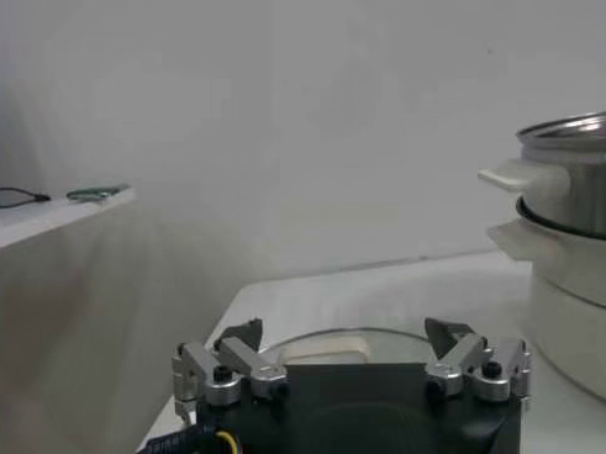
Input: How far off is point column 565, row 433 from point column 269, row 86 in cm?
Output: 59.0 centimetres.
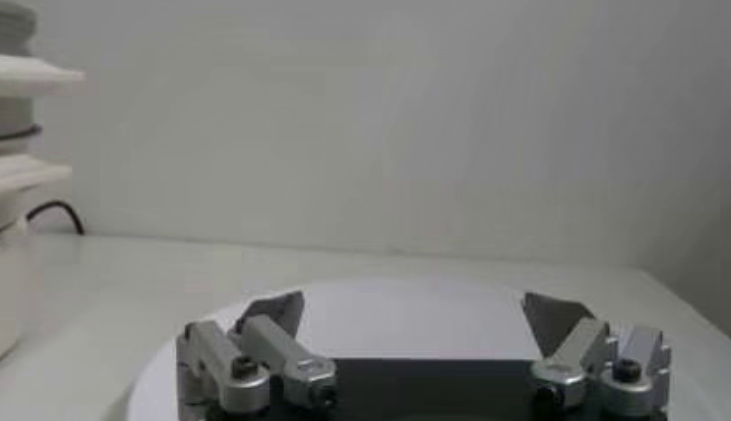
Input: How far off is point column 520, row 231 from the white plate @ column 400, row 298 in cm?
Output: 24.1 centimetres.
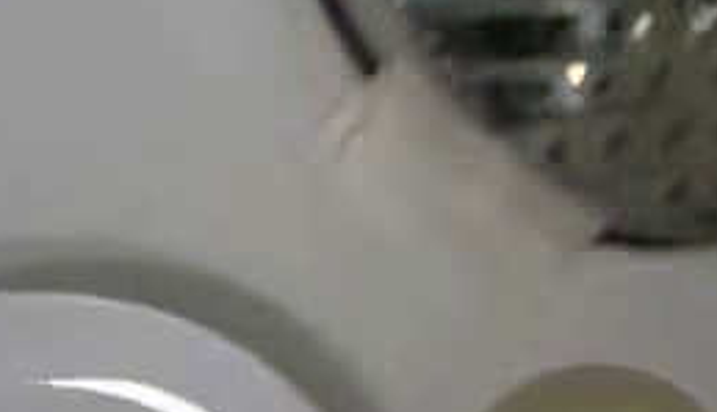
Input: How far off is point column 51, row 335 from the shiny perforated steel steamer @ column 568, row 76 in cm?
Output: 25.3 centimetres.
